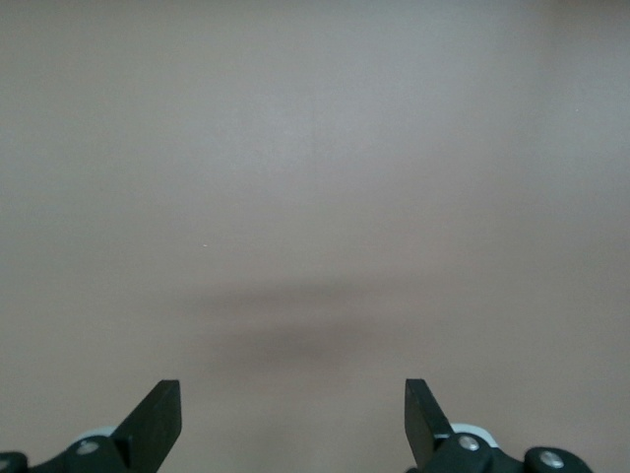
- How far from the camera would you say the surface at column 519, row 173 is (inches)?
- 23.4 inches
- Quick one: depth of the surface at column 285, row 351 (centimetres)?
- 60.5 centimetres
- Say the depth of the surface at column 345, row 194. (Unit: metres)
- 0.582 metres
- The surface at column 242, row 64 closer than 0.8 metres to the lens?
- yes
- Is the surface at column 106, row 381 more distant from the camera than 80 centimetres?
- no
